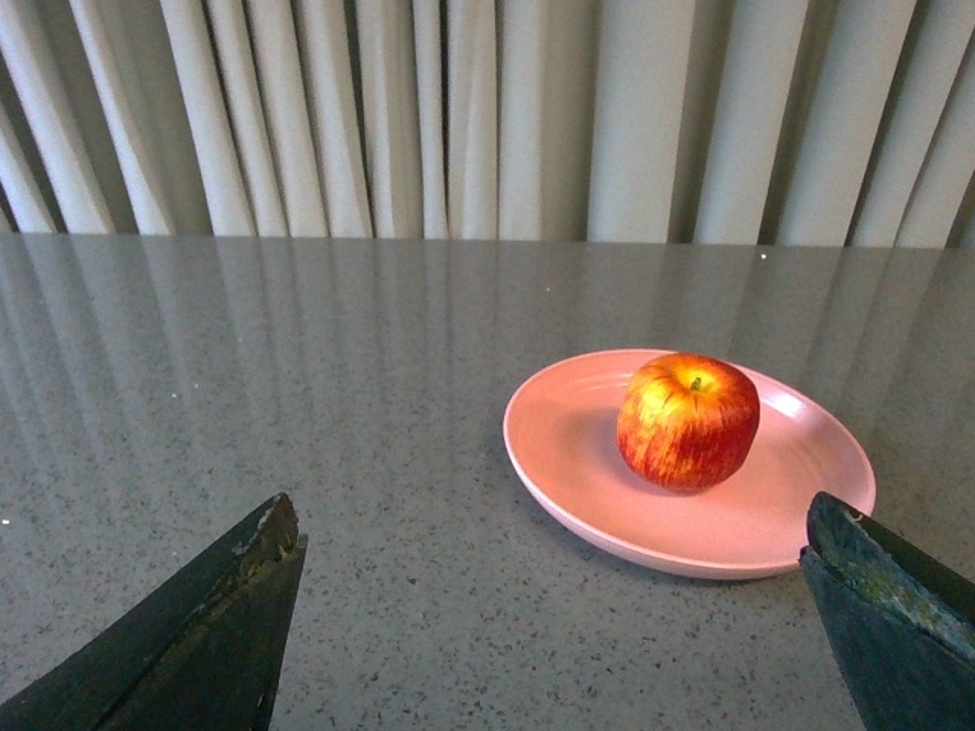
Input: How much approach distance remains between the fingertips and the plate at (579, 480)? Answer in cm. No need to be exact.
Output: About 19 centimeters along the axis.
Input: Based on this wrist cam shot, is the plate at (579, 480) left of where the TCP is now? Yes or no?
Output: no
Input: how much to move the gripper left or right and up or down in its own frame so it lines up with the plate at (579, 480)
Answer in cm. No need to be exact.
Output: To center the plate at (579, 480) on the tool axis, the gripper moves 4 centimeters to the right and 15 centimeters down.
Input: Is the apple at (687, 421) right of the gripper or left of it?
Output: Right!
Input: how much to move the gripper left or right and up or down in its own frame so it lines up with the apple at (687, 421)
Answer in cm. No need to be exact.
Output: You'd move 9 centimeters to the right and 10 centimeters down.
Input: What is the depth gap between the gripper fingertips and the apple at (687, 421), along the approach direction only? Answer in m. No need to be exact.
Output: 0.16 meters.
